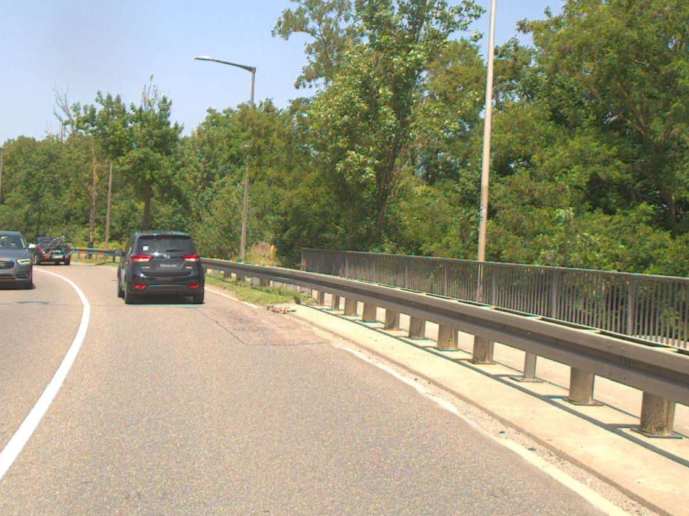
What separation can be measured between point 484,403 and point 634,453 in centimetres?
218

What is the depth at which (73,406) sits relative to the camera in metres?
8.55

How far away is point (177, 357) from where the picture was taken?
476 inches

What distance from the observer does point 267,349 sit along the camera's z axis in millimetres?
13165

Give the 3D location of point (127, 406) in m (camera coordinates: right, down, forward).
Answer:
(-1.90, 1.24, 8.64)

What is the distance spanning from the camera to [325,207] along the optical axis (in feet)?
108

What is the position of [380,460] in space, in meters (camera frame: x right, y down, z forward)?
(0.24, 1.31, 6.84)

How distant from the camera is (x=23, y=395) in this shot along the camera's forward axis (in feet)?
29.8

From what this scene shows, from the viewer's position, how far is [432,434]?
7756mm

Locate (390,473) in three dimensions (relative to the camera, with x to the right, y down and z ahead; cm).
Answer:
(29, 131, 644)

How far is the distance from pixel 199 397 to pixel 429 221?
26.6 m

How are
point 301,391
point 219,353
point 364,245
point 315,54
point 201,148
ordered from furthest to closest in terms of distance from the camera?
point 201,148, point 315,54, point 364,245, point 219,353, point 301,391

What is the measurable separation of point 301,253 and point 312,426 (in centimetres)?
2835

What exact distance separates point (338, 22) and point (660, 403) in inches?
997

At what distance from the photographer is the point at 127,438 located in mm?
7265

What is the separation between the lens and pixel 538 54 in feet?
82.0

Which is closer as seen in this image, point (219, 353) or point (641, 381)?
point (641, 381)

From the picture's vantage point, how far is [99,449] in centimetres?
691

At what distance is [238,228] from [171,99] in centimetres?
918

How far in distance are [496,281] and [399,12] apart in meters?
11.8

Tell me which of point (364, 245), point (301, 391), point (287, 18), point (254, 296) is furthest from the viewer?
point (287, 18)

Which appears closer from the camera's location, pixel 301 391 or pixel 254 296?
pixel 301 391

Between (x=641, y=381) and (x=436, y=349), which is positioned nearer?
(x=641, y=381)
